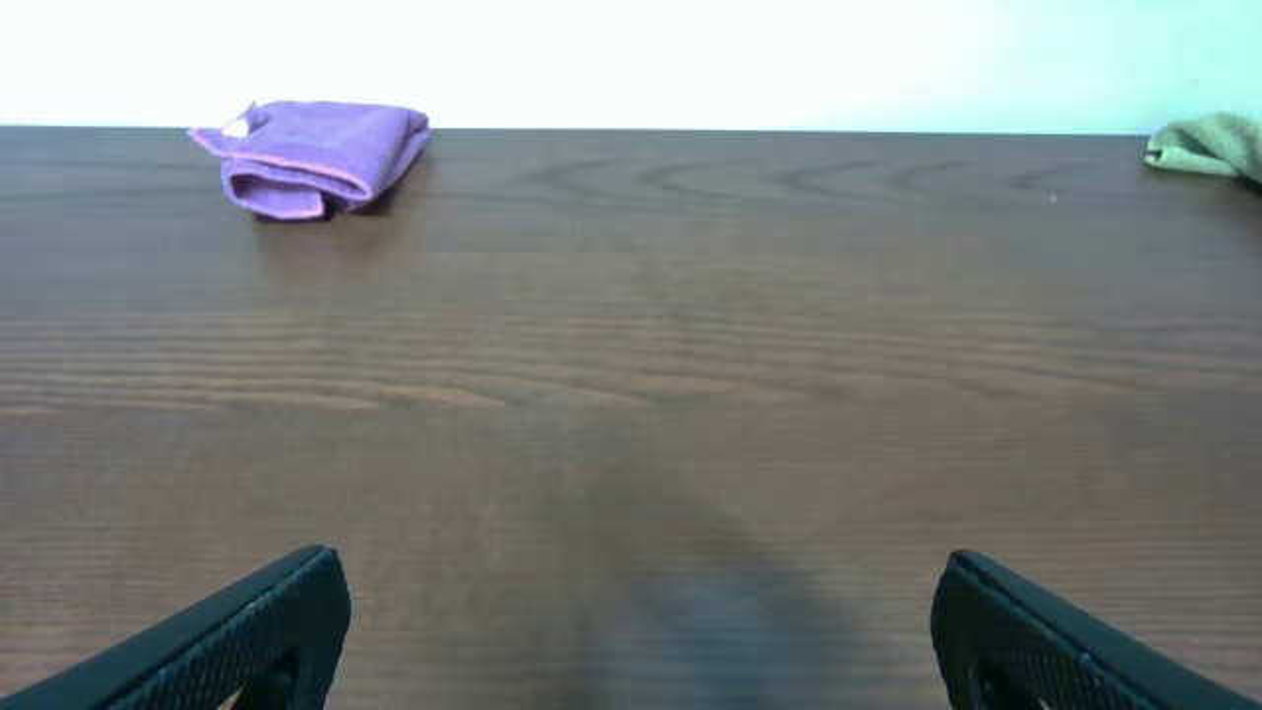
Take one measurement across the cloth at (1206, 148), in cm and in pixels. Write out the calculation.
Real span: about 5.2 cm
Edge pixels: (1203, 172), (1211, 115)
Span in pixels = sqrt((1211 - 1203)^2 + (172 - 115)^2) = 58 px
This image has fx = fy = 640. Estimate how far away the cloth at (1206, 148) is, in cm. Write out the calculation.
Distance from the camera = focal length * real span / span in pixels = 640 * 5.2 / 58 = 57.4 cm
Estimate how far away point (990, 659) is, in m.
0.08
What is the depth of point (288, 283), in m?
0.40
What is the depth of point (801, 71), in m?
0.59
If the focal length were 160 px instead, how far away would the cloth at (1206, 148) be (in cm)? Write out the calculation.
Distance from the camera = focal length * real span / span in pixels = 160 * 5.2 / 58 = 14.3 cm
